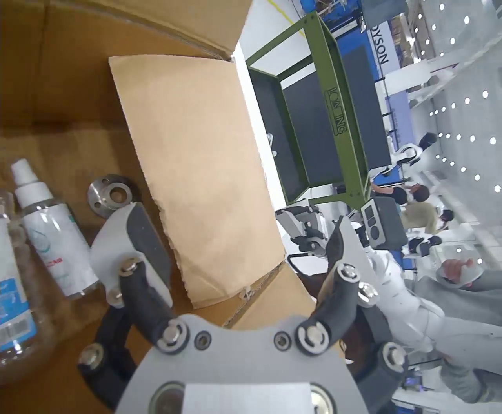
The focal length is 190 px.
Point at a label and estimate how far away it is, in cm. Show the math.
Location: (55, 235)
Endpoints: (41, 210), (84, 289)
Span in the image = √((84 - 41)² + (289 - 210)²) = 90 px
Physical span ≈ 8.3 cm
Distance from the camera = focal length · physical span / span in the image = 190 · 8.3 / 90 = 17.5 cm
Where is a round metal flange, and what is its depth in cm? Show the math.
Location: (112, 191)
Endpoints: (89, 205), (130, 181)
Span in the image = √((130 - 89)² + (205 - 181)²) = 48 px
Physical span ≈ 5.4 cm
Distance from the camera = focal length · physical span / span in the image = 190 · 5.4 / 48 = 21.4 cm
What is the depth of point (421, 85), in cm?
411.7
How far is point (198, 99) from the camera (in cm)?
17.4
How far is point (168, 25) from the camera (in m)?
0.132
